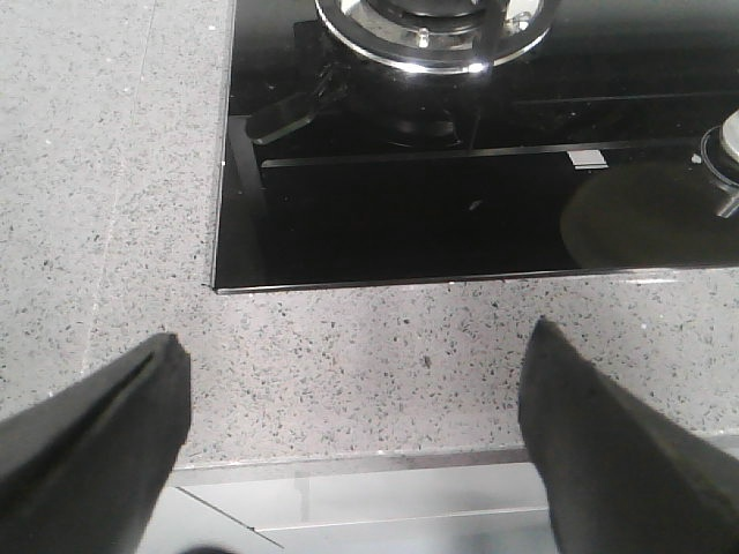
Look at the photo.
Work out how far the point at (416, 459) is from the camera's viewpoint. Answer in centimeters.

25.8

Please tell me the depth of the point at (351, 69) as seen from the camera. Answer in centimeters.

38.2

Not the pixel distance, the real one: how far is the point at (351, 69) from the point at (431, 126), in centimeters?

7.2

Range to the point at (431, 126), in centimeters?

35.6

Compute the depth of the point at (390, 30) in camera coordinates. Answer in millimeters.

383

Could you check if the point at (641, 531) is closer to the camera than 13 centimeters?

Yes

